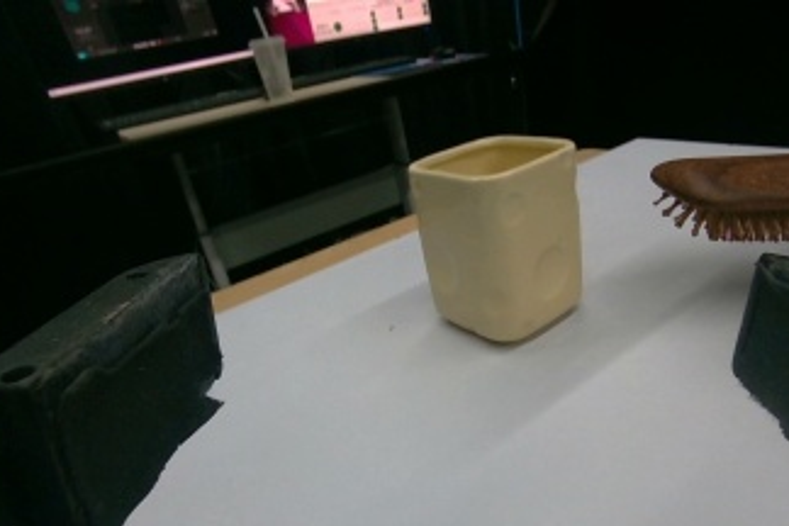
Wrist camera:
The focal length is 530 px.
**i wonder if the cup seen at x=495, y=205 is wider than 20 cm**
No.

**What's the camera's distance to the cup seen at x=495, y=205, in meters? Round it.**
Approximately 0.28 m.

